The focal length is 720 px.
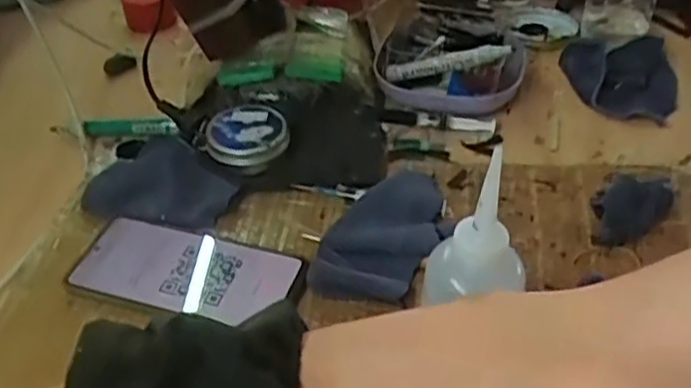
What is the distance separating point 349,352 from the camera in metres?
0.349

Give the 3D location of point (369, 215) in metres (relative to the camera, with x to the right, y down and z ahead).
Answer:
(0.019, 0.016, 0.553)

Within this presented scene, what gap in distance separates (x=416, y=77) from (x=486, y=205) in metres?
0.327

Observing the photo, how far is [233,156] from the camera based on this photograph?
23.17 inches

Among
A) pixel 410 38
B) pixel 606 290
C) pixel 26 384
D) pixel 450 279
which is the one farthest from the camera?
pixel 410 38

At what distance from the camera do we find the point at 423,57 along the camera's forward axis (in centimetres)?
67.1

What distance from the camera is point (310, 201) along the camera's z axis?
0.587 meters

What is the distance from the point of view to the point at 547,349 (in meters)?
0.314

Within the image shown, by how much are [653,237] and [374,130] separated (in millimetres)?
246

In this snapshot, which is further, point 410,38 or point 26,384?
point 410,38

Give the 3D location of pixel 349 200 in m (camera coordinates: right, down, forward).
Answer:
(0.004, 0.005, 0.586)

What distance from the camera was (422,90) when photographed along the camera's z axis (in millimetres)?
671

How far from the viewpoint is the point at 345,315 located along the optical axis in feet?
1.671

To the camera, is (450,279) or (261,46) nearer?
(450,279)

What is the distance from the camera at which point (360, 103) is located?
665 millimetres

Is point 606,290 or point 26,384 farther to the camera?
point 26,384

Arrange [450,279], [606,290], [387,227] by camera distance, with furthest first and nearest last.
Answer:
1. [387,227]
2. [450,279]
3. [606,290]

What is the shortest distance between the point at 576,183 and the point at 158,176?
0.342 metres

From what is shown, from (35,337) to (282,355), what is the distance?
0.244 m

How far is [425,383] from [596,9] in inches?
21.82

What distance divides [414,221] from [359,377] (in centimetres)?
22.2

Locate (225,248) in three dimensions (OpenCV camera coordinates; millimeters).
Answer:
(-89, 40, 536)

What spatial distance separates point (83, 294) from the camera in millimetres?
515
